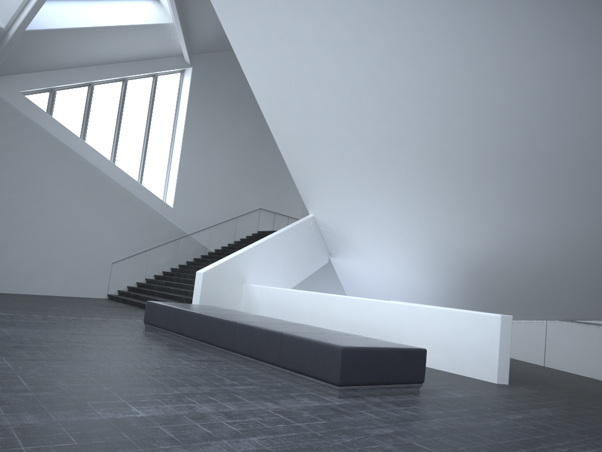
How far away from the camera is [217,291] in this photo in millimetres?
13742

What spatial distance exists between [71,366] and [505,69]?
290 inches

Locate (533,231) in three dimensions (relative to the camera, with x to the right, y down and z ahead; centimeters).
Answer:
(458, 10, 1026)

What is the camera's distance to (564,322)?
1158cm

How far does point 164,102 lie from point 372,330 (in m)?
14.4

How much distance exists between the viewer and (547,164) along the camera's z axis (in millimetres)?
8824

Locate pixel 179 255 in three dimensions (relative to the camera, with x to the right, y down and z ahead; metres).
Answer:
(-4.92, 1.20, 21.02)

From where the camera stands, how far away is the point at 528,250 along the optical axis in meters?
10.8

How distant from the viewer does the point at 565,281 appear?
10.6 metres

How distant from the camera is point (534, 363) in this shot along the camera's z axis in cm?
1230

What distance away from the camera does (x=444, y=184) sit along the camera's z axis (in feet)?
37.3

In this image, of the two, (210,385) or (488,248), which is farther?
(488,248)

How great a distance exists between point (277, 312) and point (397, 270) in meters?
4.81

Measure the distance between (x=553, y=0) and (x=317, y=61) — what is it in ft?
18.8

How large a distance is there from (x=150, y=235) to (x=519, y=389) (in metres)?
15.2

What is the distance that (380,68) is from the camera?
33.7ft

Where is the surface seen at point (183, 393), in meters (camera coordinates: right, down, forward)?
(-1.17, 1.66, 5.18)

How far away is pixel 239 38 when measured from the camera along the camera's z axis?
13.6 metres

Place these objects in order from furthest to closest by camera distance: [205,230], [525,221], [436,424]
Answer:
[205,230]
[525,221]
[436,424]

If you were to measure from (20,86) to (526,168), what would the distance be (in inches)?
575

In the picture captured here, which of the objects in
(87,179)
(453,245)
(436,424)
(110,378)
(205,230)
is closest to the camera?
(436,424)

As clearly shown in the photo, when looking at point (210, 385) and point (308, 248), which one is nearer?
point (210, 385)

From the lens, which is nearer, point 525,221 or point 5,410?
point 5,410
